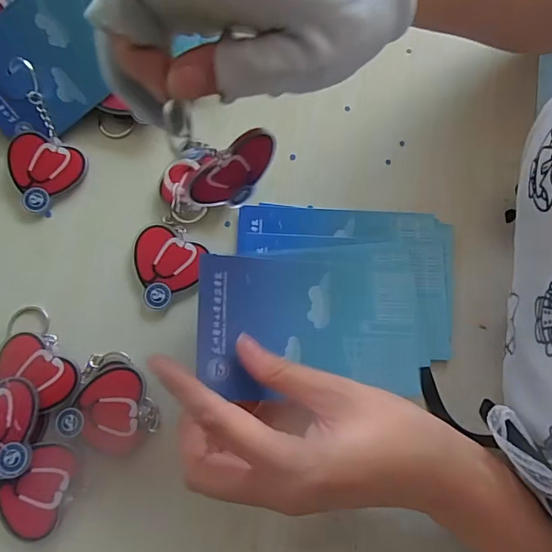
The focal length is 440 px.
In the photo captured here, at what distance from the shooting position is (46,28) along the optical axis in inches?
11.47

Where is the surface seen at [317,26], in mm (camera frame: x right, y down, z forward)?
(15, -93, 162)

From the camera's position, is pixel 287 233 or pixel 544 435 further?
pixel 287 233

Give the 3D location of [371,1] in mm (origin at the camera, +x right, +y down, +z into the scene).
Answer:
(38, -110, 174)

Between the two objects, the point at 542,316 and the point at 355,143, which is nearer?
the point at 542,316

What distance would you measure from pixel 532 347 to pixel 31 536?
28.7 cm

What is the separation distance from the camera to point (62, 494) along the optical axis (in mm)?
251

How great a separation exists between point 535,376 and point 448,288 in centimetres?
8.6

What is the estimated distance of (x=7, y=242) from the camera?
291 millimetres

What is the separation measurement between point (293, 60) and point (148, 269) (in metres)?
0.169

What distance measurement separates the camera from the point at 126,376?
0.265 m

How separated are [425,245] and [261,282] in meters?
0.120

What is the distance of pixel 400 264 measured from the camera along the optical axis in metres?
0.288

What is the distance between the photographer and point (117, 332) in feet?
0.920

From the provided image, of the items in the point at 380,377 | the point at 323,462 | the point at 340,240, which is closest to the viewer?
the point at 323,462

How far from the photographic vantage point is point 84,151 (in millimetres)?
301

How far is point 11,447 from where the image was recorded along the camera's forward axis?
25.1 centimetres

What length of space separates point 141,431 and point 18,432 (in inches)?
2.68

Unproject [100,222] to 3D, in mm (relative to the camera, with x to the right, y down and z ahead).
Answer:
(-118, -36, 296)

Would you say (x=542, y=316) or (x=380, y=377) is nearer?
(x=542, y=316)

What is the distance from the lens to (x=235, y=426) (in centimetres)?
19.1

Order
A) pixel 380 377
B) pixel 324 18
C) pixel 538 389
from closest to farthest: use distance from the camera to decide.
pixel 324 18
pixel 538 389
pixel 380 377

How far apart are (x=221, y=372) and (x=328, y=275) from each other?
0.281 feet
